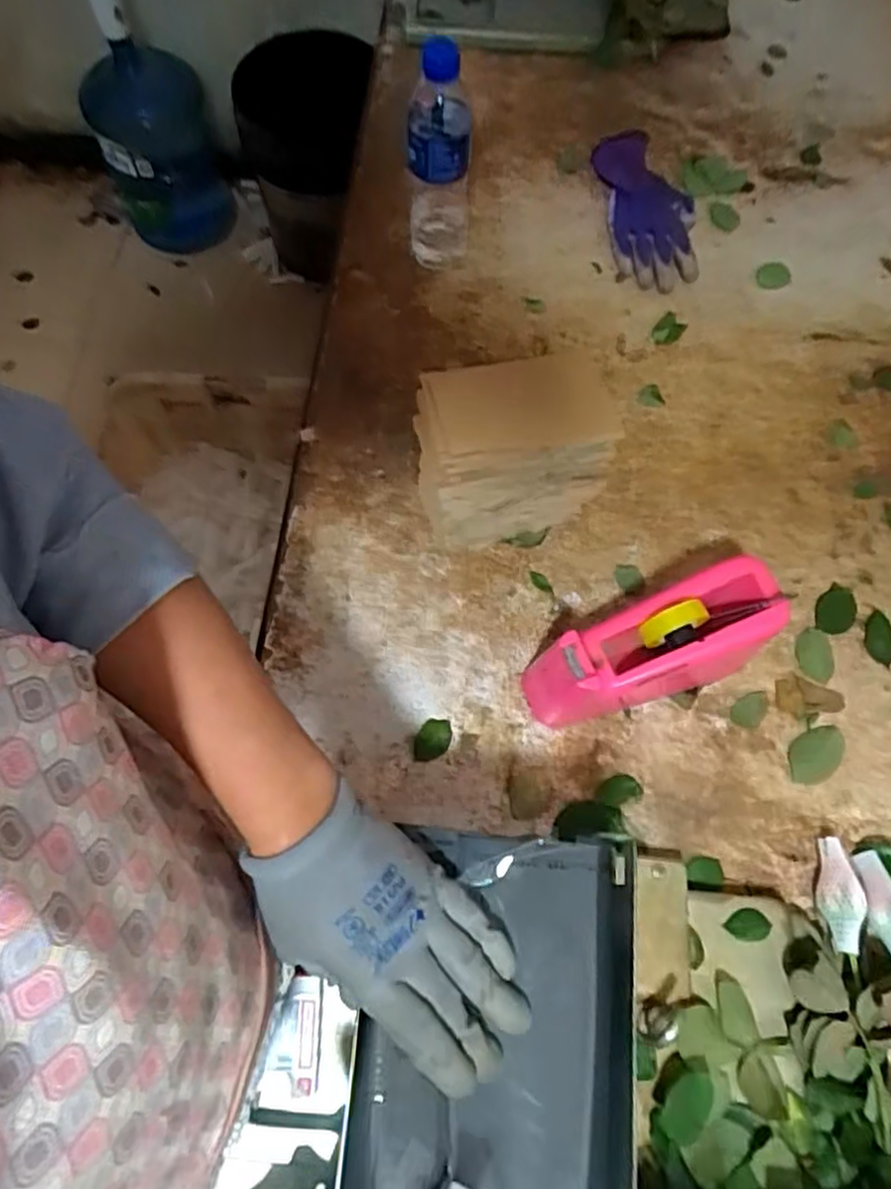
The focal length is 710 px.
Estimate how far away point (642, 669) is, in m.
0.55
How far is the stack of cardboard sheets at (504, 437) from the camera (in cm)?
61.4
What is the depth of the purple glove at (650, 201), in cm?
78.7
